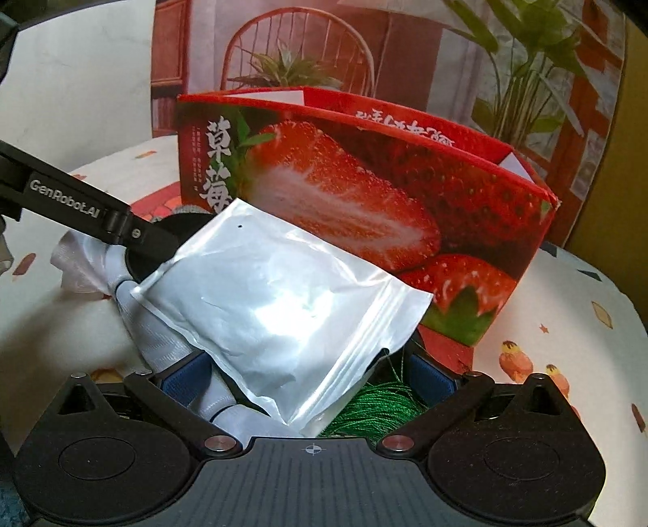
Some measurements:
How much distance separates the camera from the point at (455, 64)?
Along the camera's viewing axis, the point at (455, 64) is 16.9 inches out.
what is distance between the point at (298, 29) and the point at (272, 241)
The straight-line distance between the point at (298, 29) and the point at (272, 241) is 25.0 inches.
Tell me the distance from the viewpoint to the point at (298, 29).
From the lens, the point at (298, 29) is about 20.1 inches away.
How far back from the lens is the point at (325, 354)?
The estimated depth of the point at (325, 354) from the camera is 5.8 inches.
